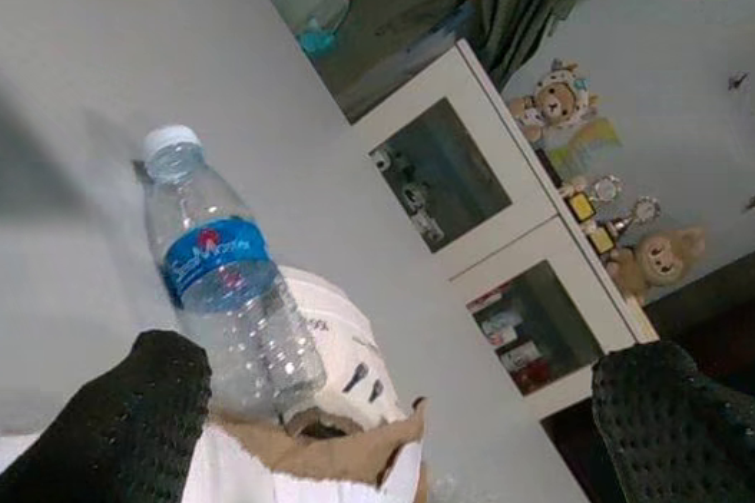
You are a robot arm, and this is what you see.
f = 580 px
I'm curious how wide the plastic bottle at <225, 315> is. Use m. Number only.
0.052
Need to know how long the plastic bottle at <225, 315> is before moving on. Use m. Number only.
0.159
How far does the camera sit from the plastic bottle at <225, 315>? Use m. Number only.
0.267
